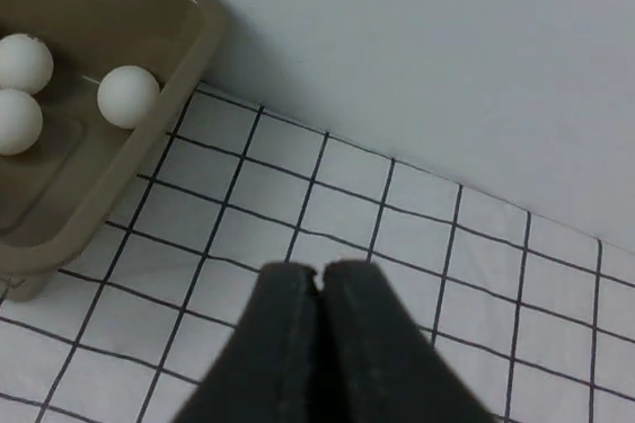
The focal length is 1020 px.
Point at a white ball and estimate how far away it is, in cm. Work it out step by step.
Pixel: (126, 96)
Edge pixels: (108, 120), (143, 68)
Apparent size = sqrt((143 - 108)^2 + (120 - 68)^2) = 63 px
True size: about 4.0 cm
Depth = focal length * true size / apparent size = 1020 * 4.0 / 63 = 64.8 cm
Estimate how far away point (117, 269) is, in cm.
59.7
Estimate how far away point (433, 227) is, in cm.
66.1
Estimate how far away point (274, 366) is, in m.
0.09
